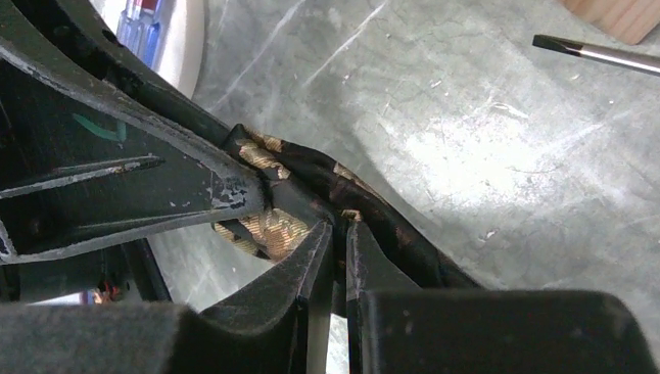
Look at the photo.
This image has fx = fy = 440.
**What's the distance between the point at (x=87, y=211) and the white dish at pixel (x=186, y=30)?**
11.5 cm

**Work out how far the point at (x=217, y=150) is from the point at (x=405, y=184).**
6.3 cm

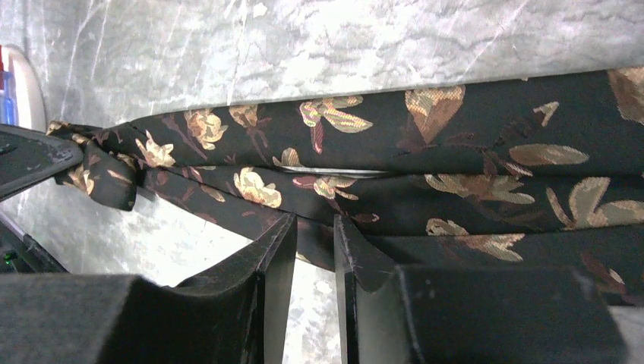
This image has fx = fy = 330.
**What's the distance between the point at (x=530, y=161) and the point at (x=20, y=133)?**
28.6 cm

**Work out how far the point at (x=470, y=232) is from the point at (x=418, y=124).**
4.6 cm

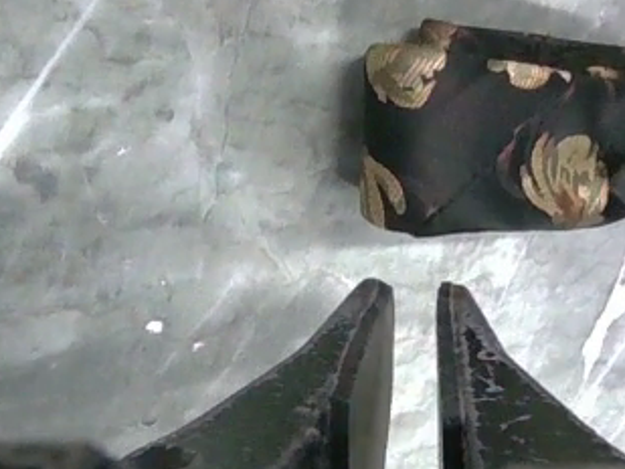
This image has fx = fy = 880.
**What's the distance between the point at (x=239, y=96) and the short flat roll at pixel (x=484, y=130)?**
4.7 cm

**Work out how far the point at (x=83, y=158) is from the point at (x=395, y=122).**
5.6 cm

